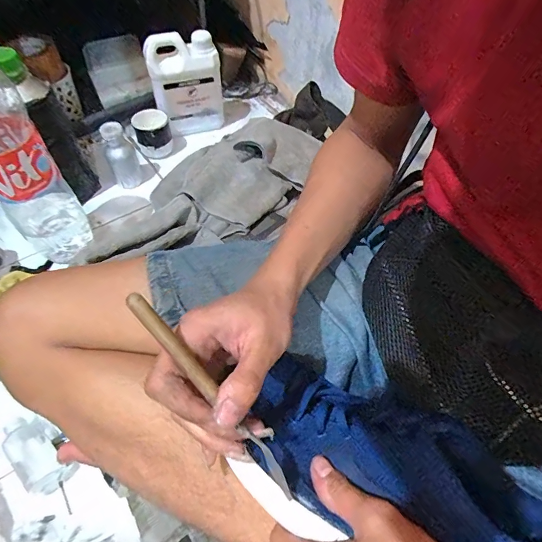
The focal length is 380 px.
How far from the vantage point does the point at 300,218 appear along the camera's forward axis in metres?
0.346

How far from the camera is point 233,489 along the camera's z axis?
0.943 ft

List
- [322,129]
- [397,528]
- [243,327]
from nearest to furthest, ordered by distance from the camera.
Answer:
[397,528], [243,327], [322,129]

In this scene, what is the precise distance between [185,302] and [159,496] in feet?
0.525

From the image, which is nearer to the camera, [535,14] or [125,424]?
[535,14]

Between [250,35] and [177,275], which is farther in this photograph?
[250,35]

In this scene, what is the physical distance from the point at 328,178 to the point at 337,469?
26.0cm

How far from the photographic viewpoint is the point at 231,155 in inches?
24.40

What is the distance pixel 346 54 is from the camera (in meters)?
0.332

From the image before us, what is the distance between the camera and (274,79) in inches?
32.89

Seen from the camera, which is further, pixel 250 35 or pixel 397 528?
pixel 250 35

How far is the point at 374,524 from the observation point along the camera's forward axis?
8.00 inches

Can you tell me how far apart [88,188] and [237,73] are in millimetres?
425

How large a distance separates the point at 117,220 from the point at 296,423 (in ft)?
1.574

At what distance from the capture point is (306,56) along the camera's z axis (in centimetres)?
71.9

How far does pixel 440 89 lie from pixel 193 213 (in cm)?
40.3

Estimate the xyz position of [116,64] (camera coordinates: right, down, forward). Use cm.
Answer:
(-31.1, -41.6, 76.8)

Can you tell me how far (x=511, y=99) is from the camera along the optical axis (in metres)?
0.226

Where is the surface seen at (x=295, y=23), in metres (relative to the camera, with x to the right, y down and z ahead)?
(0.045, -0.457, 0.704)

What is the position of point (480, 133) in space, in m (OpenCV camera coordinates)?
(0.135, -0.088, 0.245)

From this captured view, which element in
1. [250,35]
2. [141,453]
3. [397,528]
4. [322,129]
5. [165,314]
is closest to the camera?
[397,528]

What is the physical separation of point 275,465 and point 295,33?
745 millimetres

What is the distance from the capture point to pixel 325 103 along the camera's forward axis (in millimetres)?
688
